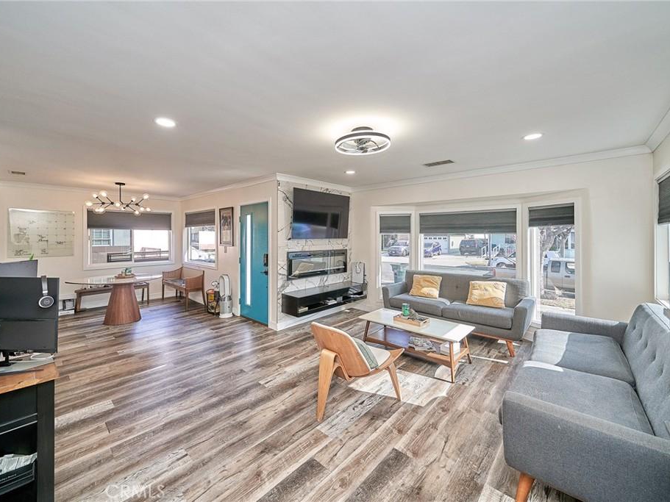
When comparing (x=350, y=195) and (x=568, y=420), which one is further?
(x=350, y=195)

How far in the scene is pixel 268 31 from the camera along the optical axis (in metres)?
1.40

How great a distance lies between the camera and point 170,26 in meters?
1.34

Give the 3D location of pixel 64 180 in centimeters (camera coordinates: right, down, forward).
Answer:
(-484, -126, 475)

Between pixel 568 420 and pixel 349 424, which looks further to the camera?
pixel 349 424

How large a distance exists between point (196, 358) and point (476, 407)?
310cm

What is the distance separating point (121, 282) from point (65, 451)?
3349mm

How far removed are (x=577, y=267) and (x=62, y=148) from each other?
6577 millimetres

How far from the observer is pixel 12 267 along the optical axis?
187 centimetres

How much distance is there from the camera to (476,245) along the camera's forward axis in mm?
5124

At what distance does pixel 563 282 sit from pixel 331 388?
12.2ft

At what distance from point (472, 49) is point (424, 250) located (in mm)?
4326

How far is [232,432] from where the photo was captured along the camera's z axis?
84.9 inches

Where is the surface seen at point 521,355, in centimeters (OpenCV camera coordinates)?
(235, 133, 374)

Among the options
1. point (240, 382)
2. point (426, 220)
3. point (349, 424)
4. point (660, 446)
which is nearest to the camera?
point (660, 446)

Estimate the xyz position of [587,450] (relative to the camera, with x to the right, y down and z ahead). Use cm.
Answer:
(121, 97, 144)

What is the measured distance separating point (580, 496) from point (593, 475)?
15 centimetres

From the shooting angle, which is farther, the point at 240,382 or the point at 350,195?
the point at 350,195

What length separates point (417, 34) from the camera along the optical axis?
148 centimetres

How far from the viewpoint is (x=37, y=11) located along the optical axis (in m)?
1.21

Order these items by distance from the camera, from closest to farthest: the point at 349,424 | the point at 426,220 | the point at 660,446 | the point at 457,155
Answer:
the point at 660,446, the point at 349,424, the point at 457,155, the point at 426,220

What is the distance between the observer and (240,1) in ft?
3.96

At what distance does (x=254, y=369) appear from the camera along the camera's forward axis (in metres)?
3.19
